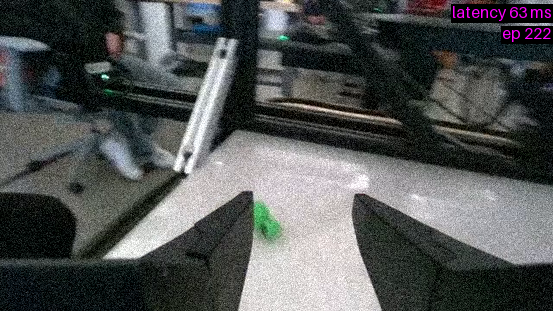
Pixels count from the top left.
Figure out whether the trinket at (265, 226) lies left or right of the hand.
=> left
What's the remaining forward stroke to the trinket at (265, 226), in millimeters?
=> 76 mm
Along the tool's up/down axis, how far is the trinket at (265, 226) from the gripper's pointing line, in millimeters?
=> down: 63 mm
